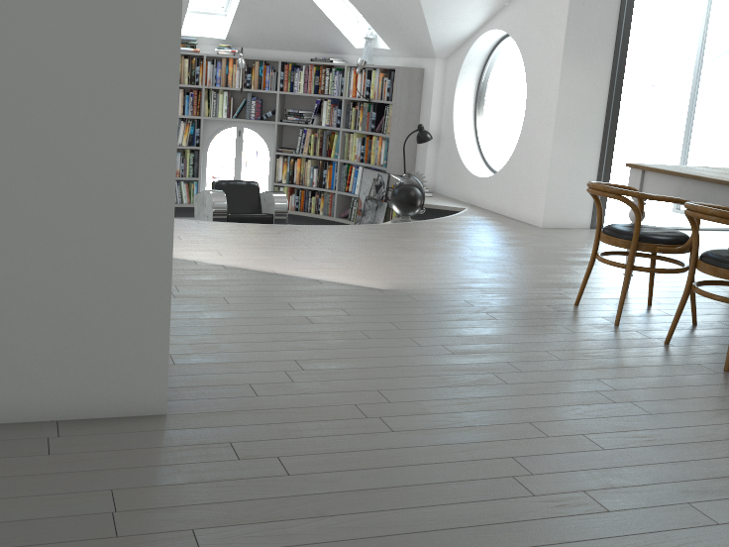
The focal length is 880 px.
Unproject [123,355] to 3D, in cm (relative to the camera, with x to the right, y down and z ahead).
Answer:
(-81, 28, 293)

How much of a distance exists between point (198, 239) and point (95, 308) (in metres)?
3.33

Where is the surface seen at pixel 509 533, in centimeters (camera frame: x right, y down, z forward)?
(40, 71, 244)

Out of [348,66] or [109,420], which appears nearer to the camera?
[109,420]

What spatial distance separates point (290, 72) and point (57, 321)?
27.8 feet

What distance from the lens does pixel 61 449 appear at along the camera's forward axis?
269cm

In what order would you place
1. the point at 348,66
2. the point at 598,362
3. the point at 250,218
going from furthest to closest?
the point at 348,66
the point at 250,218
the point at 598,362

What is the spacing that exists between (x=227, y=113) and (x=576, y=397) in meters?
8.29

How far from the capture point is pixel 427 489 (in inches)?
104

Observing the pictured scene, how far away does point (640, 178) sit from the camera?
5.45m

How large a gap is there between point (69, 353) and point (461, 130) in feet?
23.8

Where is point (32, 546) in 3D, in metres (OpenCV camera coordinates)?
(-0.82, 0.67, 2.15)

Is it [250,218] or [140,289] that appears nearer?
[140,289]

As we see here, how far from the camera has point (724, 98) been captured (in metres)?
27.7

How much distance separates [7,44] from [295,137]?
879 centimetres

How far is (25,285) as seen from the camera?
2.76 meters

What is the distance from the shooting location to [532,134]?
319 inches

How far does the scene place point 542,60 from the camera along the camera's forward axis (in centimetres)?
795

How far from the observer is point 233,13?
10.5 m

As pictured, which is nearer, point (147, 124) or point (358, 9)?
point (147, 124)

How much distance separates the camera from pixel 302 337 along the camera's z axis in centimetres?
406

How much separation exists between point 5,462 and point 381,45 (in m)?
8.55

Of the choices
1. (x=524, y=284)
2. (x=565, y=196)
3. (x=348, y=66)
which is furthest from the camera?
(x=348, y=66)
